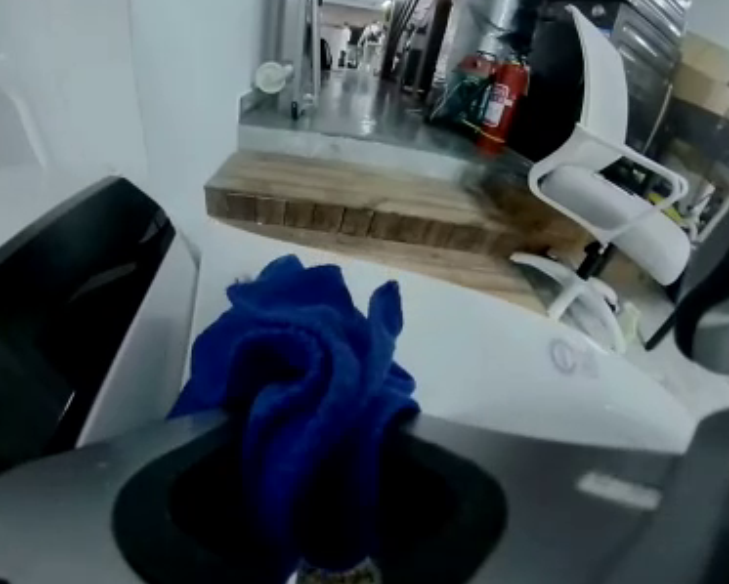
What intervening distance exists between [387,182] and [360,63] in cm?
454.9

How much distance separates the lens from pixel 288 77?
961 millimetres

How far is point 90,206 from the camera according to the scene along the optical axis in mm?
81

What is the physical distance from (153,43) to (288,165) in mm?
634

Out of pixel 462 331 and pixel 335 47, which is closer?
pixel 462 331

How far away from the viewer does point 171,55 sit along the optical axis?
364 millimetres

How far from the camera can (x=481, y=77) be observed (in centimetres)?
125.8

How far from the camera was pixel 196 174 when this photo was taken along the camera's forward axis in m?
0.637

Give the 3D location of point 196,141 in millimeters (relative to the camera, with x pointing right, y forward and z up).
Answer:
(-405, 591, 373)

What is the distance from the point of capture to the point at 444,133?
4.576 feet

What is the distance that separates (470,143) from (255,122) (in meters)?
1.019

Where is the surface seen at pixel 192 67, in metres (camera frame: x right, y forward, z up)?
(-0.354, 0.458, 0.492)

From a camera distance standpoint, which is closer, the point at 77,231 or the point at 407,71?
the point at 77,231

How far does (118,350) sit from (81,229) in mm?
48

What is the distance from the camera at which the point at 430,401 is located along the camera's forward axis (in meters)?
0.166

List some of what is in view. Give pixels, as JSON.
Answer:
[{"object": "bunched blue microfibre cloth", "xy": [307, 391]}]

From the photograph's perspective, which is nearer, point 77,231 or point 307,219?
point 77,231

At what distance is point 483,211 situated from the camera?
1.014 m
